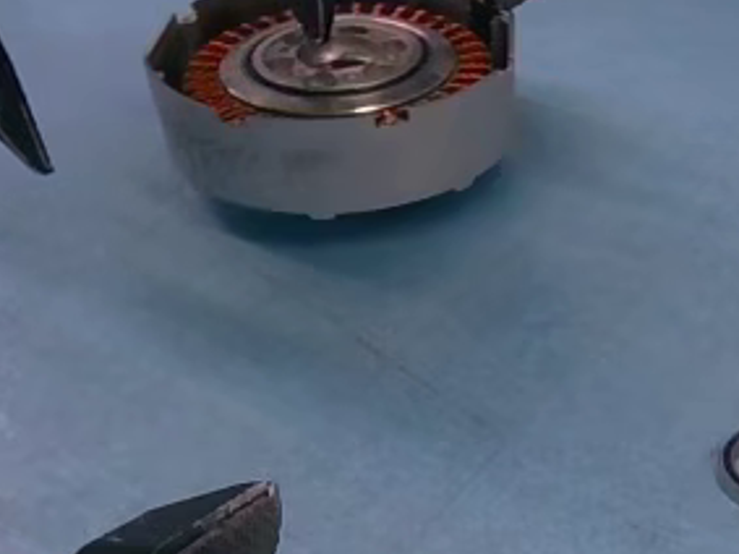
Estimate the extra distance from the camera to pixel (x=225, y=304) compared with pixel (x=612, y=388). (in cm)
roughly 3.6 cm

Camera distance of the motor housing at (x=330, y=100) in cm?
roughly 27.2 cm

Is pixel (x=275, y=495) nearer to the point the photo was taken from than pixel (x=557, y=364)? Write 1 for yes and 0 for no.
1

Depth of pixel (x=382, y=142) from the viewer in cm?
roughly 26.2 cm

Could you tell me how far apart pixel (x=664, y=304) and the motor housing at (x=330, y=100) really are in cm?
roughly 9.9 cm

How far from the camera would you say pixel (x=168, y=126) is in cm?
roughly 28.6 cm

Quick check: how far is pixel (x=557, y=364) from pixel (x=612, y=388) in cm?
roughly 1.5 cm

